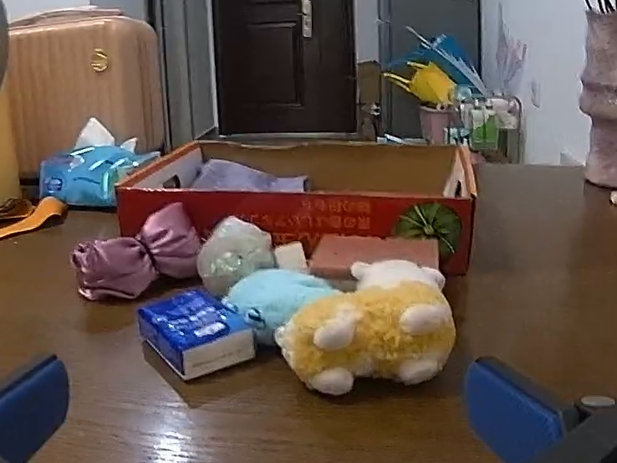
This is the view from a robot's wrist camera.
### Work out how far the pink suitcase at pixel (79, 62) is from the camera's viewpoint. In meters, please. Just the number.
0.824

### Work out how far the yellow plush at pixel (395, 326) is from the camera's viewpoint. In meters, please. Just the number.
0.346

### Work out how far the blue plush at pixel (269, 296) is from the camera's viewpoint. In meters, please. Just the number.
0.413

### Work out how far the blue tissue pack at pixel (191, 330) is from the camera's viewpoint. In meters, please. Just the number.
0.394

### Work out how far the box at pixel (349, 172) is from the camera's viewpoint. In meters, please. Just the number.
0.736

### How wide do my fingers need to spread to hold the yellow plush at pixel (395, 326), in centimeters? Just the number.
10.4

